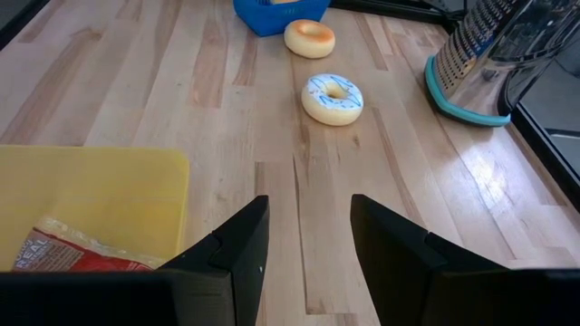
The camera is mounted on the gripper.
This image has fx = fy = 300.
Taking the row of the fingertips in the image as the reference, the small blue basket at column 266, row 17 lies above it.
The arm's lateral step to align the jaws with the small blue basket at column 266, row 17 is 44 mm to the left.
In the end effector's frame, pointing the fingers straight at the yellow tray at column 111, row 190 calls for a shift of 167 mm to the left and 61 mm down.
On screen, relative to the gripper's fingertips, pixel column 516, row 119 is higher.
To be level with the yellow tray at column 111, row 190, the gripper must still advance 138 mm.
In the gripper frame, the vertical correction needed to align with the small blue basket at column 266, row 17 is 104 mm up.
